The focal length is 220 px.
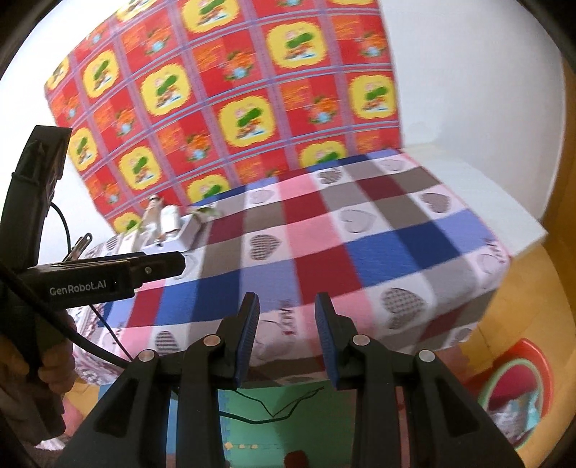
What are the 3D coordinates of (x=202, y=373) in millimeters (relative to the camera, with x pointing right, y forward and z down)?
(-26, 56, 41)

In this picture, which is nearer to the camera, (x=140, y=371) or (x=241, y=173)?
(x=140, y=371)

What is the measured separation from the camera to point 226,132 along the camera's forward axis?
1.312 ft

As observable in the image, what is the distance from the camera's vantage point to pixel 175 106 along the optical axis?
33.9cm

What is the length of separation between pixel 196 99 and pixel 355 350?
46.4cm

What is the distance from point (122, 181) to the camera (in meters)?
0.40

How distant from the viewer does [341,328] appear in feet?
0.26

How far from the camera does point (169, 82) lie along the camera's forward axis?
303mm

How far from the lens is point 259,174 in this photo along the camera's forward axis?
0.47 meters

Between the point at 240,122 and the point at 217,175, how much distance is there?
0.13 m

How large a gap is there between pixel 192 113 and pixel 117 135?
18.6 centimetres

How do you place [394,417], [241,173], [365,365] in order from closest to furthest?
[394,417]
[365,365]
[241,173]

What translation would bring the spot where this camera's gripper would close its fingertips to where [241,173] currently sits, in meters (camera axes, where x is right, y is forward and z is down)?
(-0.105, 0.335, -0.183)

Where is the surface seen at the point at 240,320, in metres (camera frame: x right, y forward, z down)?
(-0.020, 0.087, 0.033)

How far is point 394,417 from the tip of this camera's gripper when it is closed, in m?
0.10

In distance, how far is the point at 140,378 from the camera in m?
0.05

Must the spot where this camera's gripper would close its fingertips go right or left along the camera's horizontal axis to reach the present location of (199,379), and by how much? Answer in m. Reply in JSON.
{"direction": "left", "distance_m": 0.028}

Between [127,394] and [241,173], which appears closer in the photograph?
[127,394]

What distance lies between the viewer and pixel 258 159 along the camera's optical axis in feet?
1.48

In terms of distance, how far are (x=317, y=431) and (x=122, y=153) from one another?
2.980ft

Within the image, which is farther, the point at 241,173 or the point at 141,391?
the point at 241,173

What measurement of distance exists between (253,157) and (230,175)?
0.212 ft

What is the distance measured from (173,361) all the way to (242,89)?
441 mm

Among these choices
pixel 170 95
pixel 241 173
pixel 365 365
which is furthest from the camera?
pixel 241 173

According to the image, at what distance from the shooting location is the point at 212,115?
370mm

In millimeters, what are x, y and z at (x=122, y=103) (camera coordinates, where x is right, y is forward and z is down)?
(-344, 295, -285)

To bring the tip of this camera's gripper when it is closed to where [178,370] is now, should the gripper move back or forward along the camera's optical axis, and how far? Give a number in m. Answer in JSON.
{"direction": "back", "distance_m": 0.070}
